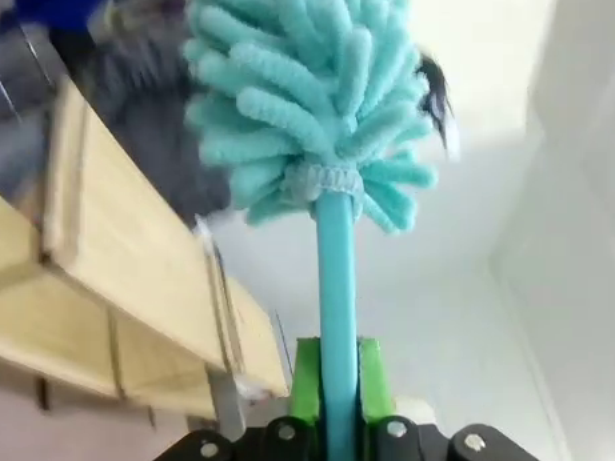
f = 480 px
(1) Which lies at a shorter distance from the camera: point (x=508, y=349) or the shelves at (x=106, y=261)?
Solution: the shelves at (x=106, y=261)
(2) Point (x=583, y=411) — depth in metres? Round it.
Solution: about 2.6 meters
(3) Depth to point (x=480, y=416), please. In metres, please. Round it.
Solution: about 3.1 meters
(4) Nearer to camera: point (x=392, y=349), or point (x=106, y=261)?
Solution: point (x=106, y=261)
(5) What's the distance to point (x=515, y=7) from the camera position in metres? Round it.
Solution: about 1.7 meters
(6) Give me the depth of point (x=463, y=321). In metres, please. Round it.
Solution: about 3.4 meters
